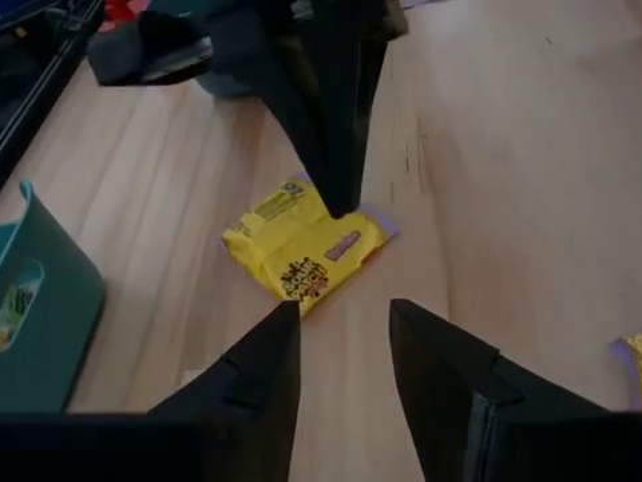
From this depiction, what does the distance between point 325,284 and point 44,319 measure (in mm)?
146

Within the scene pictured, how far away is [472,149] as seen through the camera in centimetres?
25.1

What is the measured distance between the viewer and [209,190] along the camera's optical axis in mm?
301

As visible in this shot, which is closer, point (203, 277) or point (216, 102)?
point (203, 277)

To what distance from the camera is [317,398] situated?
0.19 m

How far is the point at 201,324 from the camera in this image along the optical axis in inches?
9.27

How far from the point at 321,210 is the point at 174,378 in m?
0.12

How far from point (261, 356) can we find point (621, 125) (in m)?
0.24

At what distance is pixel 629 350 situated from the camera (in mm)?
160

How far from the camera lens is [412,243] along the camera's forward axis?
8.91 inches

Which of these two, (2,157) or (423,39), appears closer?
(423,39)

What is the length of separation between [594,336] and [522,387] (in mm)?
137

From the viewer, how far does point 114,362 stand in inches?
9.38

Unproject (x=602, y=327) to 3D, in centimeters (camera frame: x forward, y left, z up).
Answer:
(17.6, -11.2, -3.4)

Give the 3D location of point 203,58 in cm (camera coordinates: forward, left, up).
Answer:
(17.9, 4.9, 7.7)

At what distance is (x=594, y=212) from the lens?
0.21m

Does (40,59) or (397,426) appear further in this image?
(40,59)
